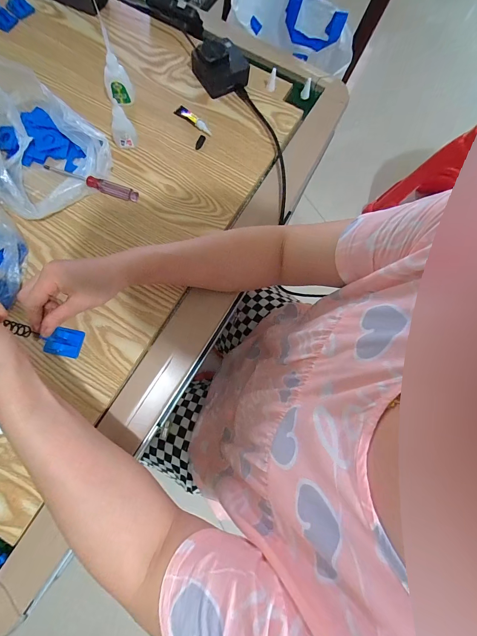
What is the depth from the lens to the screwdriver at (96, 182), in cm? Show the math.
Edges: (43, 166), (138, 198)
True size across the line of sight ≈ 14.7 cm
Apparent size = √((138 − 43)² + (198 − 166)²) = 100 px
Focal length ≈ 300 px
Depth = focal length × true size ÷ apparent size = 300 × 14.7 ÷ 100 = 44.1 cm
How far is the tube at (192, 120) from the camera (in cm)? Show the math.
Edges: (175, 109), (211, 134)
True size across the line of sight ≈ 6.9 cm
Apparent size = √((211 − 175)² + (134 − 109)²) = 44 px
Depth = focal length × true size ÷ apparent size = 300 × 6.9 ÷ 44 = 47.0 cm
